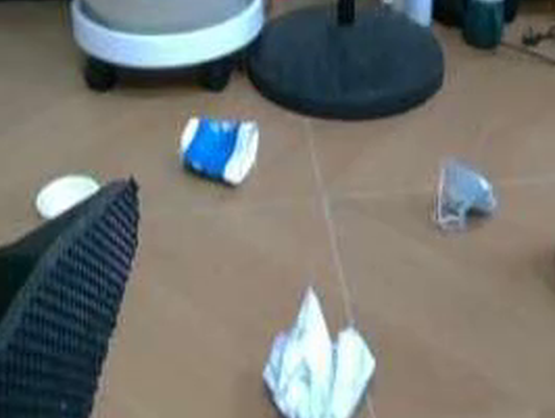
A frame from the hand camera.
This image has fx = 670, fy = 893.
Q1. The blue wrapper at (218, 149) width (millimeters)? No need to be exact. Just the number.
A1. 120

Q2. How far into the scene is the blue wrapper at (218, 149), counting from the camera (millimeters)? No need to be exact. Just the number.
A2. 1113

